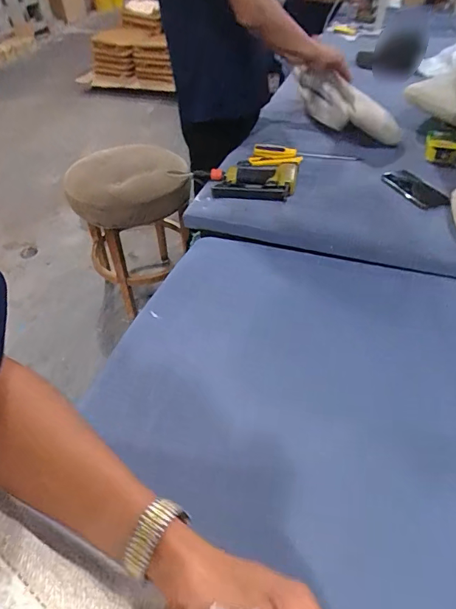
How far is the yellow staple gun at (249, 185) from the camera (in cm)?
100.7
